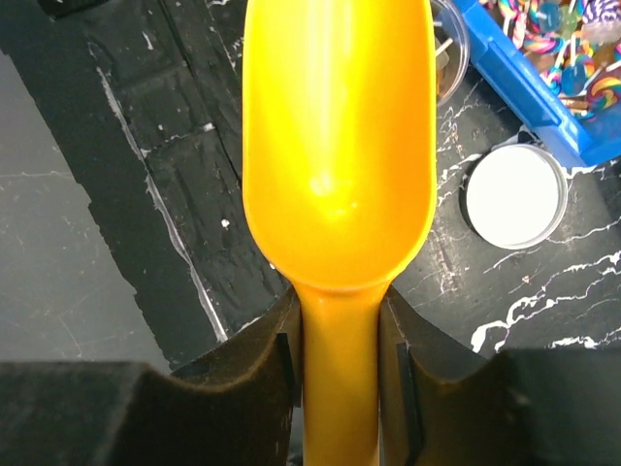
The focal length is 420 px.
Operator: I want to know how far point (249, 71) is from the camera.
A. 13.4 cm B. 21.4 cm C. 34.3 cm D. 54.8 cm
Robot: A
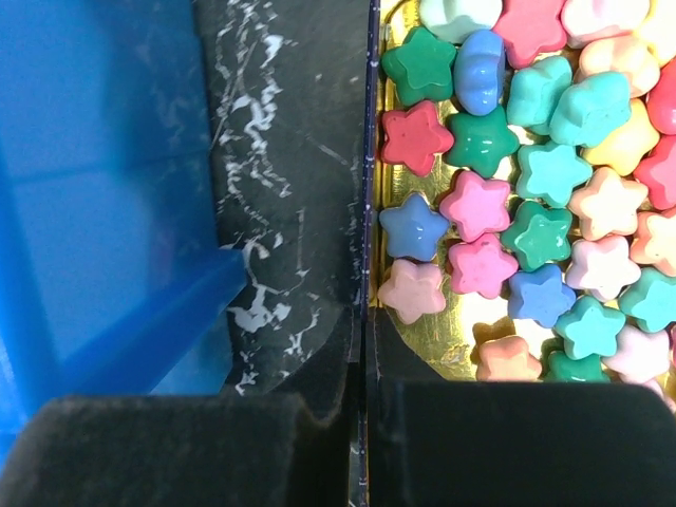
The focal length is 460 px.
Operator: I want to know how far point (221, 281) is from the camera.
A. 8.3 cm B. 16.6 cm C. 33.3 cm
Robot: B
